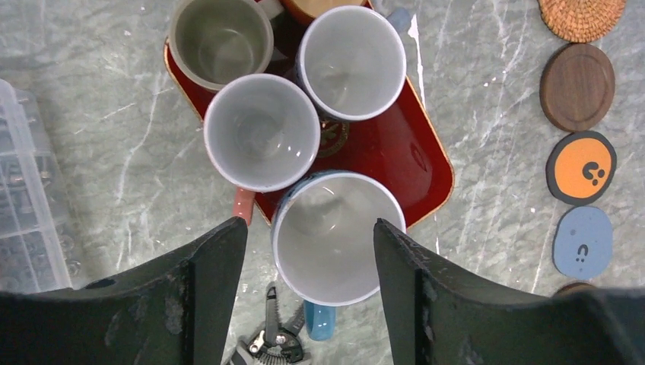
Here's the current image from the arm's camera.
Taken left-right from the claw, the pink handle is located 4 cm to the left.
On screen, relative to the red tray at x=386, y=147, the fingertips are lower.
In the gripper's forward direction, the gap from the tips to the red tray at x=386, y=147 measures 14 cm.
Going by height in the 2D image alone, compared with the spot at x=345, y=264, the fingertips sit higher.
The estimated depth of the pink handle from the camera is 21 cm.
